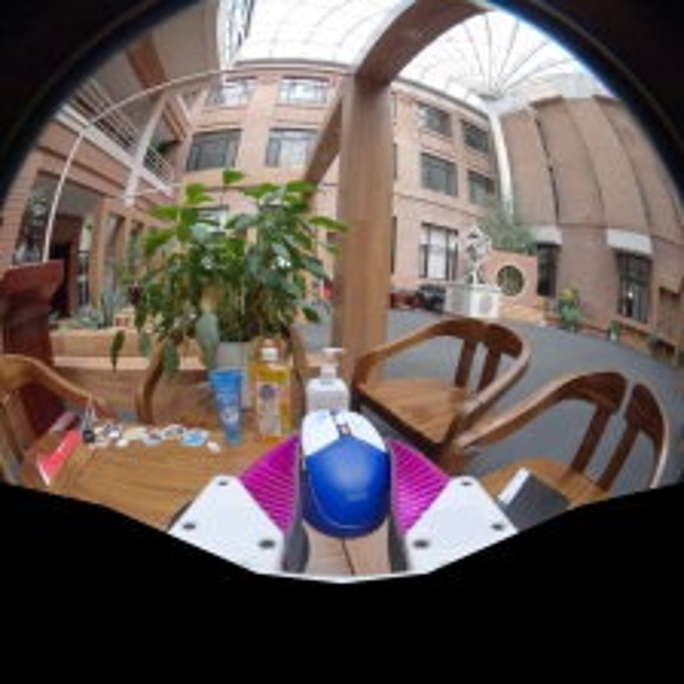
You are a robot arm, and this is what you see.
**Question:** Report the depth value at point x=343, y=267. Report lengths in mm. Leave out the unit.
**Answer:** 1603

**Question:** Report the depth value at point x=148, y=245. Report lengths in mm. Leave out the unit.
**Answer:** 770

**Question:** Report the depth value at point x=212, y=148. Report lengths in mm. Leave out the unit.
**Answer:** 5321

